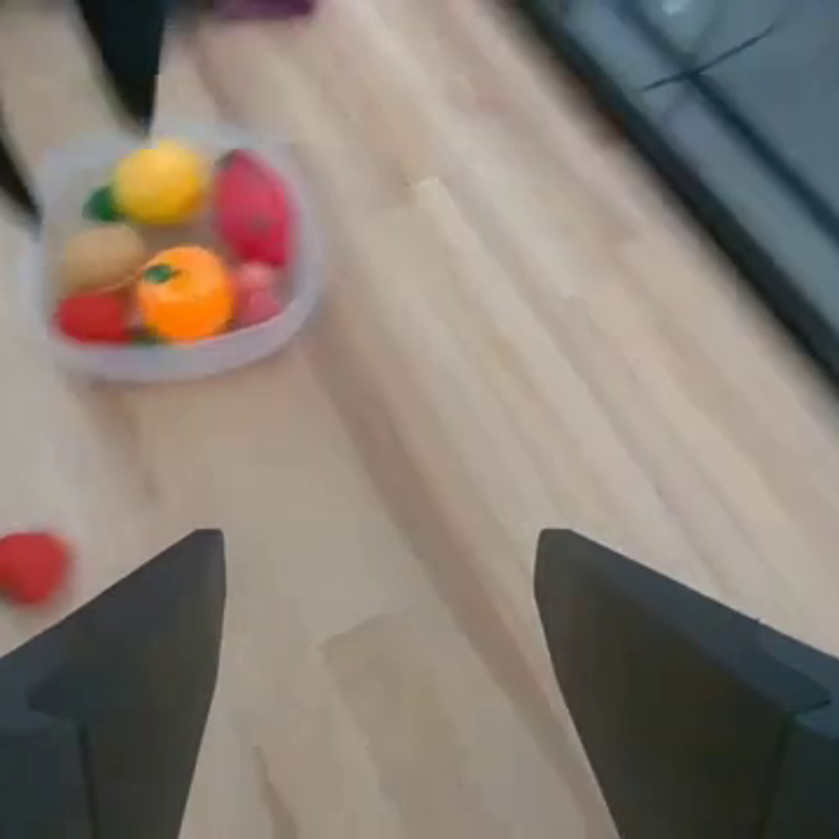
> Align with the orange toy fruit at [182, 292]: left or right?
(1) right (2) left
2
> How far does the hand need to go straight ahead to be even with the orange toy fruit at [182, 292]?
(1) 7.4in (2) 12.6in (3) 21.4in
2
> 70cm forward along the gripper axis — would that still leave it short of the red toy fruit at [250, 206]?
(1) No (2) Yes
1
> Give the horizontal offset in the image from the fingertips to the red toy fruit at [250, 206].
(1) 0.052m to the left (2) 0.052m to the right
1
